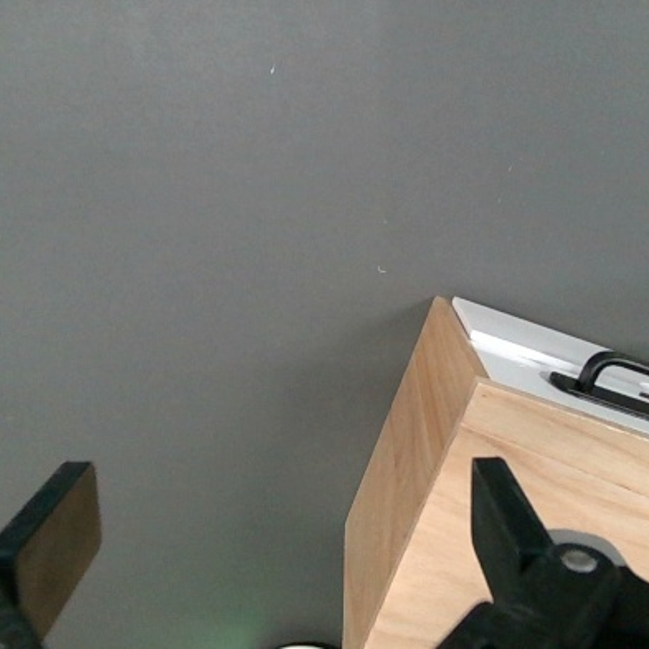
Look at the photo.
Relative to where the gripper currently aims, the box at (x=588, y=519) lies 17.8 centimeters to the right and 12.5 centimeters down.
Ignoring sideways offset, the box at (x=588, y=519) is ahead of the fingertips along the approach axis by 23.4 centimeters.
